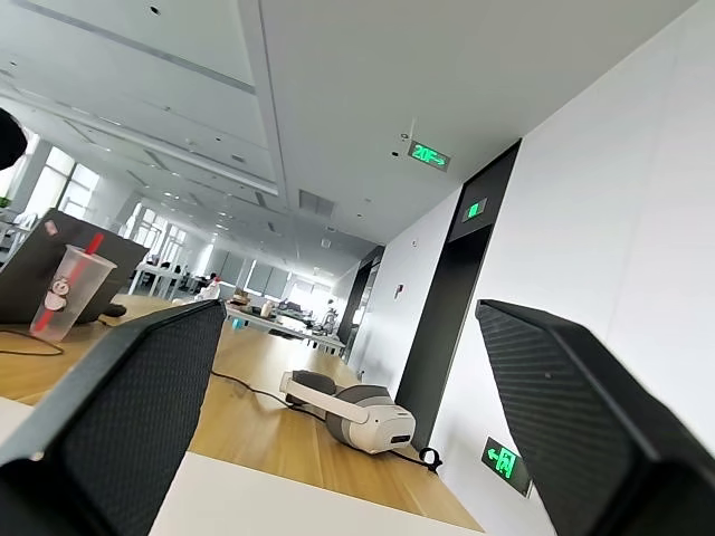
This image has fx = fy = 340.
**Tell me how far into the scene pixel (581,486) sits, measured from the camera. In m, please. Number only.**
0.060

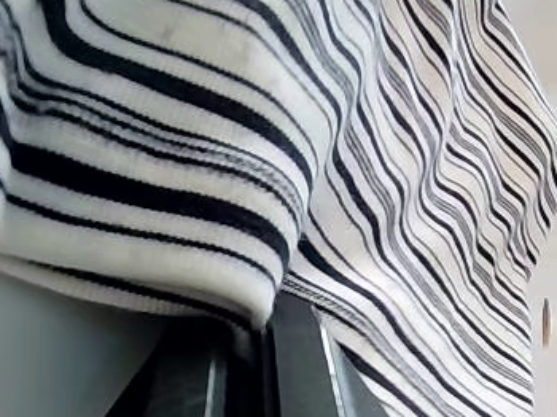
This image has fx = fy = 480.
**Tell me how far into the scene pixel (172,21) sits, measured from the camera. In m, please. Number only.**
0.079

